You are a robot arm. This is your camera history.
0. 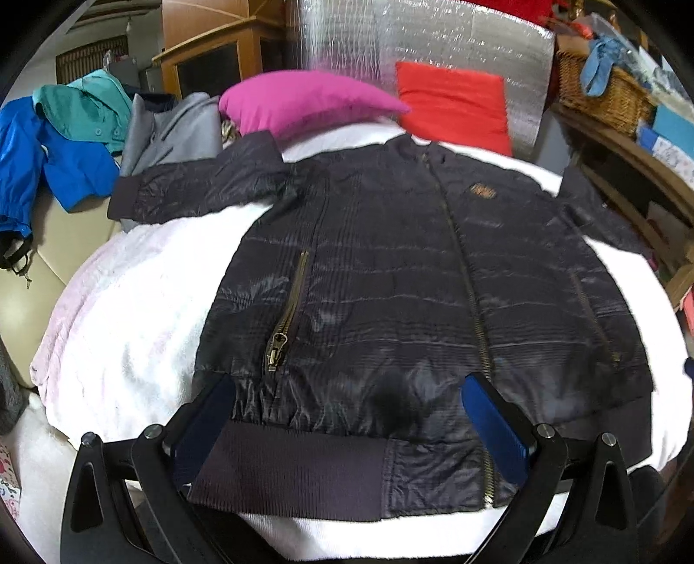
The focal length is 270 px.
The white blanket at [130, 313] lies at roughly 10.5 in from the camera.
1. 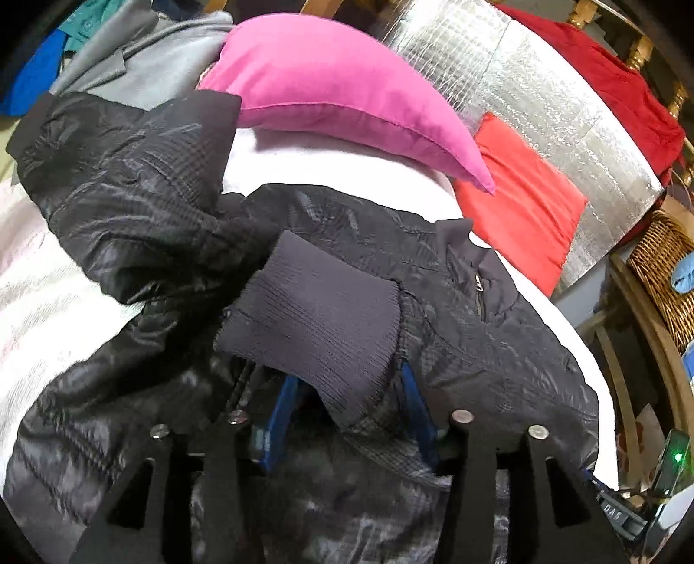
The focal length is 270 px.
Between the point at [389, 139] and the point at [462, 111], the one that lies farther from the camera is the point at [462, 111].
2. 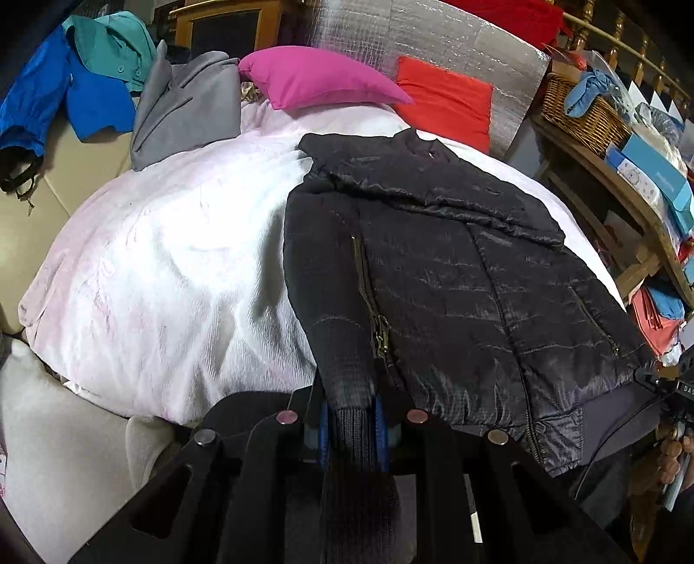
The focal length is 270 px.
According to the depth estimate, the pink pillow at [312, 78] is 16.4 in from the camera.
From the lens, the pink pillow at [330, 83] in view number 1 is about 7.0 in away.
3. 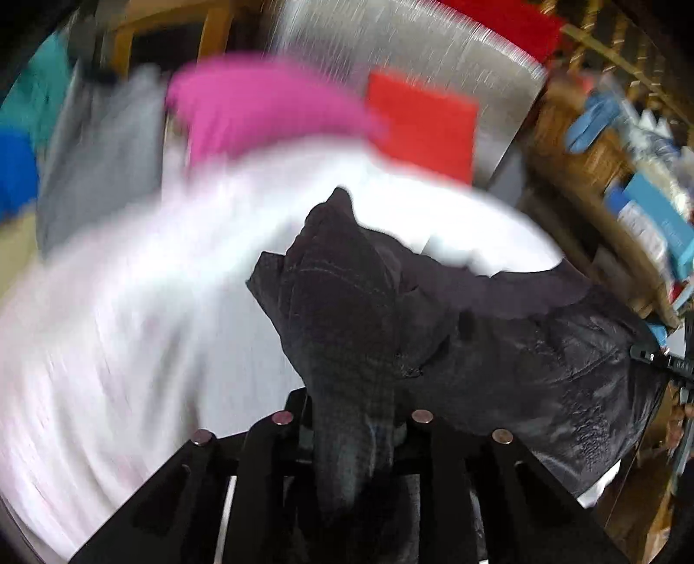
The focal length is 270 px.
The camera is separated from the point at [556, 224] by 32.4 in.
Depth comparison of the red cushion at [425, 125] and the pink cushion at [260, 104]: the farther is the red cushion.
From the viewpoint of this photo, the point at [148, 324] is 8.0 in away.
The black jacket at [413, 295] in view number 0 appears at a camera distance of 9.3 in.
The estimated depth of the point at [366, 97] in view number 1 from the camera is 7.7 in.
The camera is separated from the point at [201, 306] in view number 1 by 5.0 in.
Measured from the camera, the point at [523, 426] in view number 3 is 7.2 in away.
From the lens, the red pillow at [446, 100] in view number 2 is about 28.8 in away.
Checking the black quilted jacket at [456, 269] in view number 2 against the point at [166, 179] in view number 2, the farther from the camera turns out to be the point at [166, 179] in view number 2.
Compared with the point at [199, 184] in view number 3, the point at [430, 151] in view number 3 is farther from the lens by 11.2 in.
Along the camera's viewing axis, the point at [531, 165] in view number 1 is 20.3 in out.
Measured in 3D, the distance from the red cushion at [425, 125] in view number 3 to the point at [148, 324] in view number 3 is 32.7 in.
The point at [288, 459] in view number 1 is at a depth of 4.1 in.
